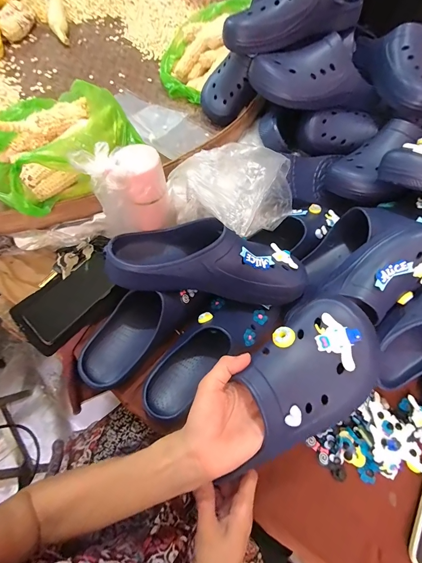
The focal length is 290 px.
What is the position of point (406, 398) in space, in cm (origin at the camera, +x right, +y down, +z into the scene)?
(33.0, 19.5, 51.4)

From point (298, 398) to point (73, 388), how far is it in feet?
1.353

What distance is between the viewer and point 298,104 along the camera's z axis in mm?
601

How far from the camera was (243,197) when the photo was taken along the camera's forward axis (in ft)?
1.193

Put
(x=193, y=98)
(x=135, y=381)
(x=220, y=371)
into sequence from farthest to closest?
(x=193, y=98)
(x=135, y=381)
(x=220, y=371)

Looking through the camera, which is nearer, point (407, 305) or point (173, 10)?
point (407, 305)

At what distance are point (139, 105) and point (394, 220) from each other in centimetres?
68.9

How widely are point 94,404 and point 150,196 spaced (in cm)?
100.9

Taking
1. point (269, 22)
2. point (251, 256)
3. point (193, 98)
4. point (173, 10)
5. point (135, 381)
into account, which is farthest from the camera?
point (173, 10)

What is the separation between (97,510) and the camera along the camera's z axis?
1.069 ft

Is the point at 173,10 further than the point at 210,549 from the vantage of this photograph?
Yes

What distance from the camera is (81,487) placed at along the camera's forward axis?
1.077 feet

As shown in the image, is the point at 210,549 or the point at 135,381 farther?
the point at 135,381

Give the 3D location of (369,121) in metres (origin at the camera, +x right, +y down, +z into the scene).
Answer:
(0.337, -0.341, 0.612)

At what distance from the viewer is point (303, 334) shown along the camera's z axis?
0.324m

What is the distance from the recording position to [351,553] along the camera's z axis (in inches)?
16.82

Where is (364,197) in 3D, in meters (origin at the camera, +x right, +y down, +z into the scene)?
(0.302, -0.168, 0.575)

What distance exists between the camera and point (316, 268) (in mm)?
569

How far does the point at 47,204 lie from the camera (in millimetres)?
502

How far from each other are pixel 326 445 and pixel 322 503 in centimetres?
7.5

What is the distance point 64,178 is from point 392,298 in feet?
1.870

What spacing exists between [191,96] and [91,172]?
1.614 ft

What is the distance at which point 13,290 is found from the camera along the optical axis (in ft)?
1.798
